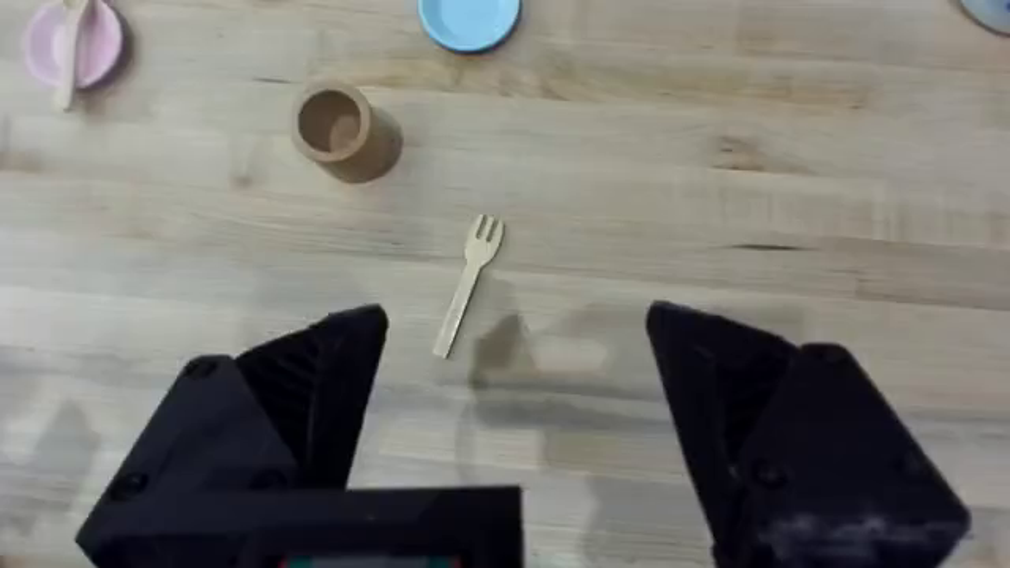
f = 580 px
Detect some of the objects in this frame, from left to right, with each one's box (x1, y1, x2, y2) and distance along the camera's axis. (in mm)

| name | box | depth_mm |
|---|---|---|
| pink plate | [22, 0, 123, 88] | 461 |
| wooden utensil | [54, 0, 90, 112] | 448 |
| wooden cup | [292, 80, 402, 183] | 431 |
| wooden utensil | [434, 215, 505, 358] | 437 |

